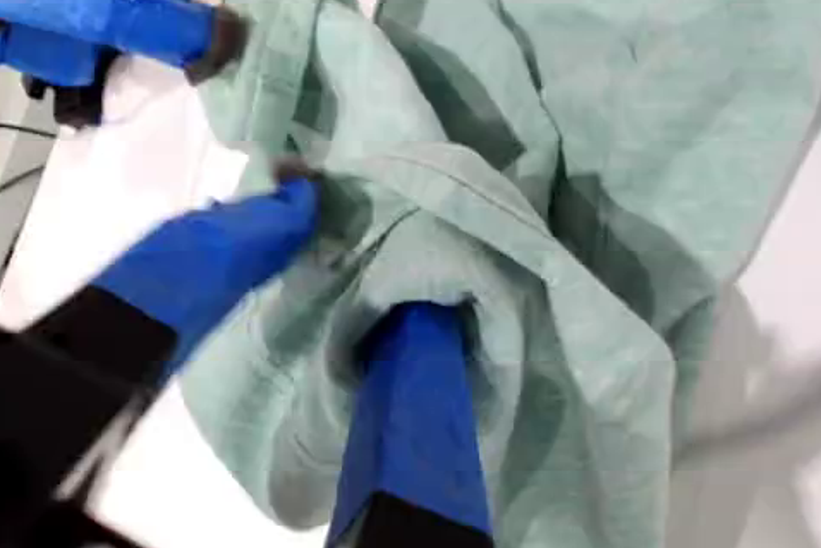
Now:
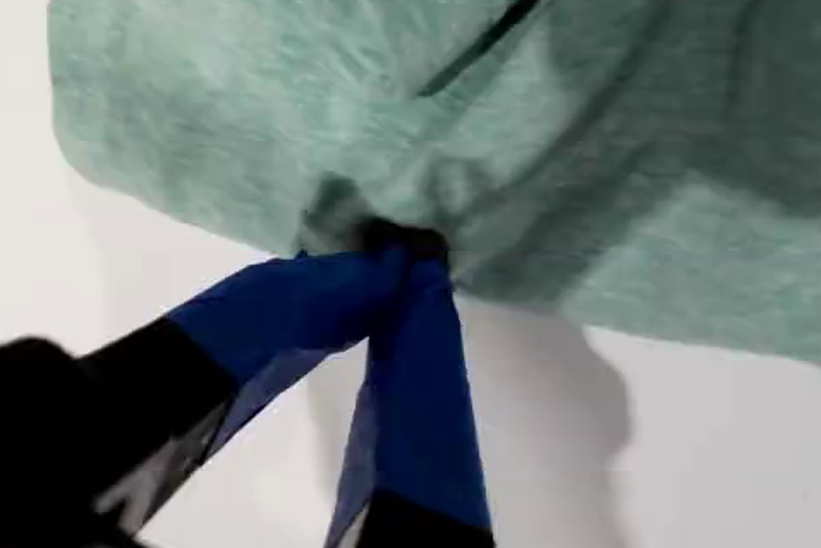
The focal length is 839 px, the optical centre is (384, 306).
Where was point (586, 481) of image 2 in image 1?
out of view
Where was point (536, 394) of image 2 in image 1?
out of view
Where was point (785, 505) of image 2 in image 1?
out of view
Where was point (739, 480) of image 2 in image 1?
out of view
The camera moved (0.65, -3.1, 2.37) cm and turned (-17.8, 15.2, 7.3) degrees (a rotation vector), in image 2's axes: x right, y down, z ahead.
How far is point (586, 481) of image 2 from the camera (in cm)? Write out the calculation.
Same point in image 1: out of view, so can't triangulate
Depth ≈ 17.2 cm
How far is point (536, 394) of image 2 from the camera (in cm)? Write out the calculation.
Same point in image 1: out of view, so can't triangulate
Depth ≈ 17.5 cm
